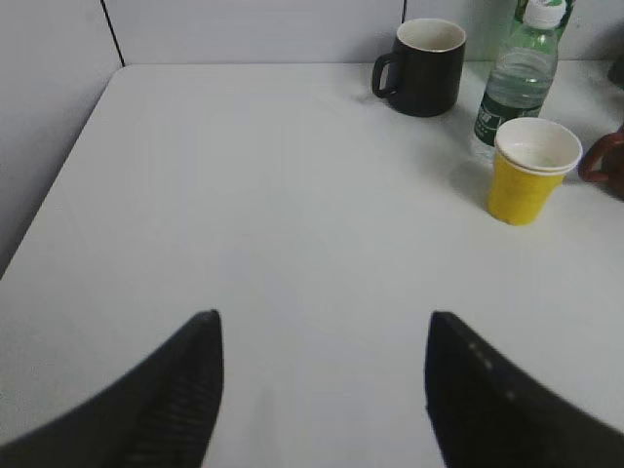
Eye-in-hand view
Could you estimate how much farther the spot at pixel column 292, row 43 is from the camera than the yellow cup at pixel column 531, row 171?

9.8 inches

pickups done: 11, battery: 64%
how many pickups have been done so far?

11 pickups

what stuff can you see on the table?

black mug, yellow cup, green-labeled bottle, part of a brown mug

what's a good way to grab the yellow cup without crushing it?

grip the sides gently

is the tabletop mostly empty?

yes, mostly empty

